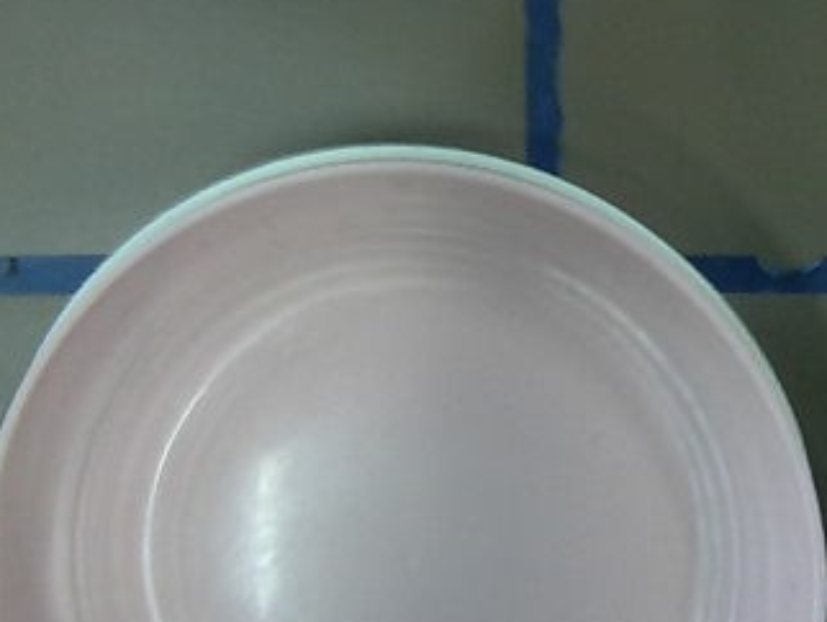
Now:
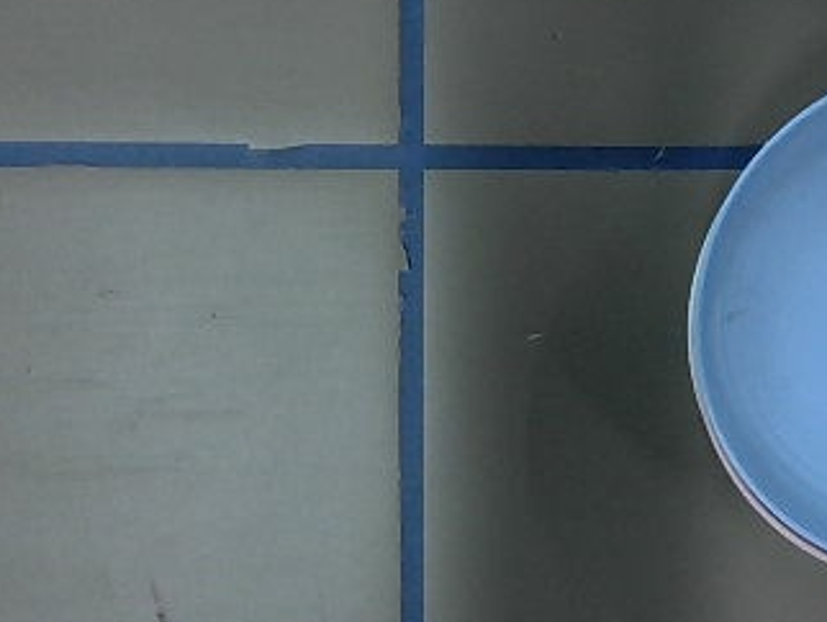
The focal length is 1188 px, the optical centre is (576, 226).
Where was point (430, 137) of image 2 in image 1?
out of view
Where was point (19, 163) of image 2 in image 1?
out of view
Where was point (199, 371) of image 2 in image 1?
out of view
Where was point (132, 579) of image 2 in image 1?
out of view
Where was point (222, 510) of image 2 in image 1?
out of view
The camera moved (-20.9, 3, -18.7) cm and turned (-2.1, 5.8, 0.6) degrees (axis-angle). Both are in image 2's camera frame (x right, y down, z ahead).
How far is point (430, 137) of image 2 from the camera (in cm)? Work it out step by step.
In image 1: out of view, so can't triangulate
Estimated depth ~ 48.4 cm
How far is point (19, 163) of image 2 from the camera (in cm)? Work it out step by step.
In image 1: out of view, so can't triangulate
Estimated depth ~ 47.0 cm
